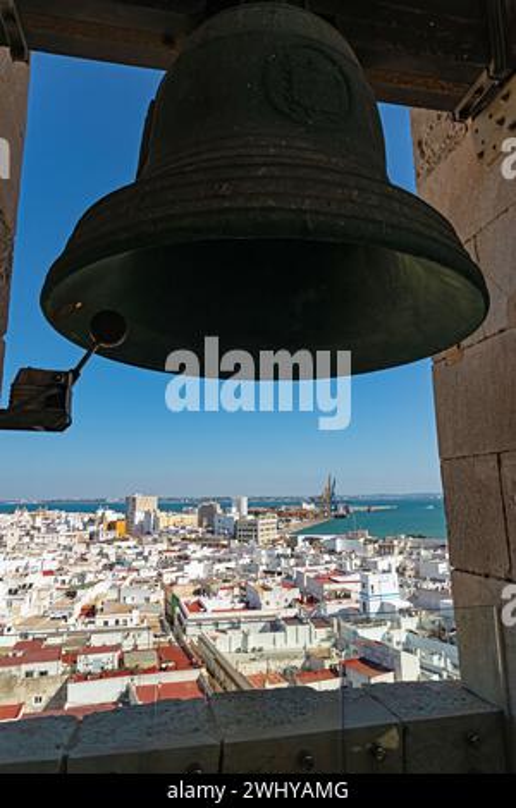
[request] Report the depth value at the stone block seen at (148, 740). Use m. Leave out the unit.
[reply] 1.98
